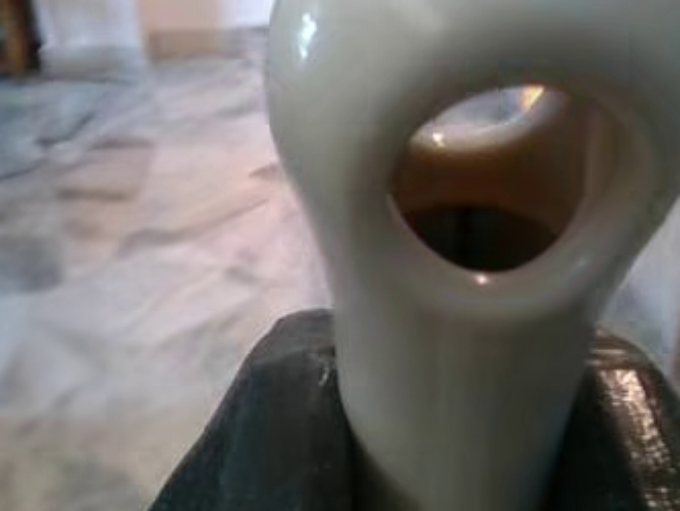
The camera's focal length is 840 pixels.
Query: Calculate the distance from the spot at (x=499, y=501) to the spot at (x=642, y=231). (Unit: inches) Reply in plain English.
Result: The distance separating the spot at (x=499, y=501) and the spot at (x=642, y=231) is roughly 1.0 inches.
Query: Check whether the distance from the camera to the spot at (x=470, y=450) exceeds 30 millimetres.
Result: Yes
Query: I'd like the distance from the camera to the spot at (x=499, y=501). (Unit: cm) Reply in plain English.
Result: Seen from the camera, the spot at (x=499, y=501) lies at a depth of 7.2 centimetres.
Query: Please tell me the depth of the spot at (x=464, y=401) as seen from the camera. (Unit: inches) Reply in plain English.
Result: The camera is separated from the spot at (x=464, y=401) by 2.5 inches.
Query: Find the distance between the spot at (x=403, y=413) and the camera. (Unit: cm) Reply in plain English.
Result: The z-distance from the camera to the spot at (x=403, y=413) is 6.6 centimetres.
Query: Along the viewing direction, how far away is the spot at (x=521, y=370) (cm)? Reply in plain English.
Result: Looking through the camera, the spot at (x=521, y=370) is about 6.3 centimetres away.
